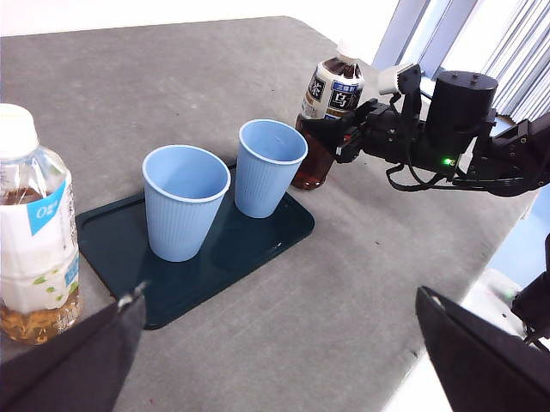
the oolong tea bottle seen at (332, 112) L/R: right
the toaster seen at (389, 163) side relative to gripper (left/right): toaster not found
